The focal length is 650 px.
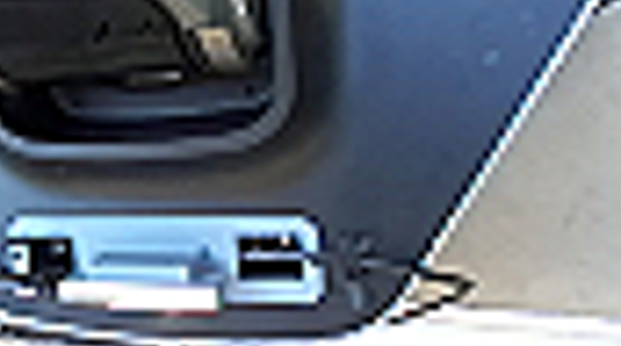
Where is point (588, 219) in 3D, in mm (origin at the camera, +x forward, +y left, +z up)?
(702, -266, -44)

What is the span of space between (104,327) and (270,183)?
176mm

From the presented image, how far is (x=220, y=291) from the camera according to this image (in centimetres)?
42.0

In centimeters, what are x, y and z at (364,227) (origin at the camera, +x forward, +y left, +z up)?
(40.4, -3.1, -3.2)

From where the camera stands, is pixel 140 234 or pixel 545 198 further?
pixel 545 198

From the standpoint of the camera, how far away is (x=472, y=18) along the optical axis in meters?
0.37

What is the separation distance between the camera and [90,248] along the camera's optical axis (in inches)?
17.74

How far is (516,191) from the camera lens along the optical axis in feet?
2.32

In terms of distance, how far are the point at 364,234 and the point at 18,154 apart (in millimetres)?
246

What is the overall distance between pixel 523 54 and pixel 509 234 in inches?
14.84

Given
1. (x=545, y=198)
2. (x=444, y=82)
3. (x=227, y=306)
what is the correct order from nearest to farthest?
(x=444, y=82) < (x=227, y=306) < (x=545, y=198)

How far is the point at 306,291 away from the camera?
1.366 ft

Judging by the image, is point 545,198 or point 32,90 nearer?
point 32,90

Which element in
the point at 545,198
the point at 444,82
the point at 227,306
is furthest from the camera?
the point at 545,198

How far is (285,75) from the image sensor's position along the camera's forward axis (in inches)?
14.74

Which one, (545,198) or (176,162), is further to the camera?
(545,198)

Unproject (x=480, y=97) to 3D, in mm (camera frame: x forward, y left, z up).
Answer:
(380, -91, 43)

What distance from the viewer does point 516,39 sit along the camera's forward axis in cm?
37.3

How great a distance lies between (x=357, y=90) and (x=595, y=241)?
420 millimetres

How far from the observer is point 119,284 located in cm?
42.7

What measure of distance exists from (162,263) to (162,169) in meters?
0.06

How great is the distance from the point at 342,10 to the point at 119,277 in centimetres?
22.6

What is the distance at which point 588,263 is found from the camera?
2.337 feet
